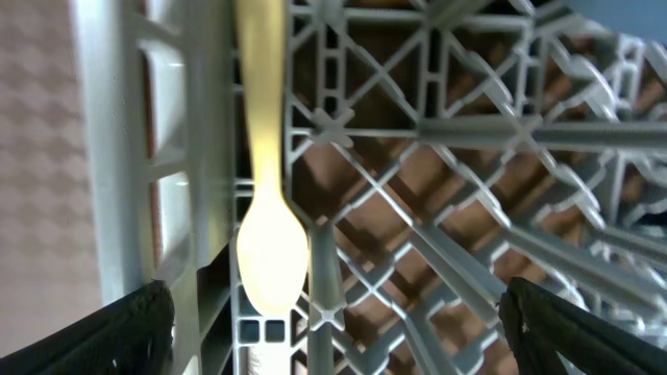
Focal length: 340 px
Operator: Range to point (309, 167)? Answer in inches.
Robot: 7.0
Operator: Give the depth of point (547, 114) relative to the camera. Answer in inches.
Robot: 6.9
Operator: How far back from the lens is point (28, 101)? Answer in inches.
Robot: 6.7
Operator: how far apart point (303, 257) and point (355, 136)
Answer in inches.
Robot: 2.6
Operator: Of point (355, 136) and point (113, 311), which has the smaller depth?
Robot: point (113, 311)
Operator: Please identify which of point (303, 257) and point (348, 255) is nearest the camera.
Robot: point (303, 257)
